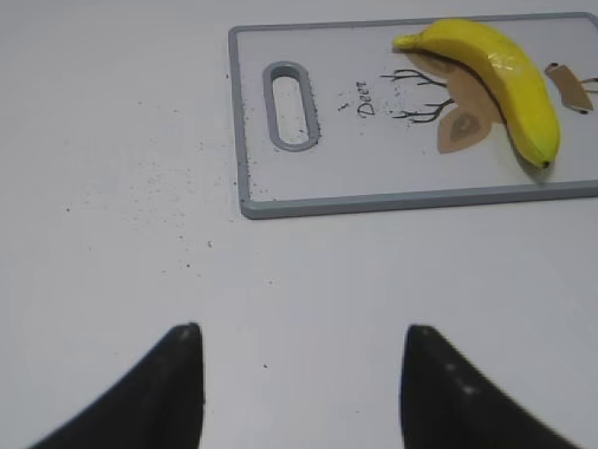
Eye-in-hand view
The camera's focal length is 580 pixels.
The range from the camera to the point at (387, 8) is 57.5 centimeters.
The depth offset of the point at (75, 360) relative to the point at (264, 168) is -9.2 centimeters.
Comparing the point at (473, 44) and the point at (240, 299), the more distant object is the point at (473, 44).
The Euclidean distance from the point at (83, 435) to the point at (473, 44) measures 47.3 centimeters.
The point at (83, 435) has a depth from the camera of 7.7 centimeters.
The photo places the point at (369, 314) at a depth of 37.1 centimeters.
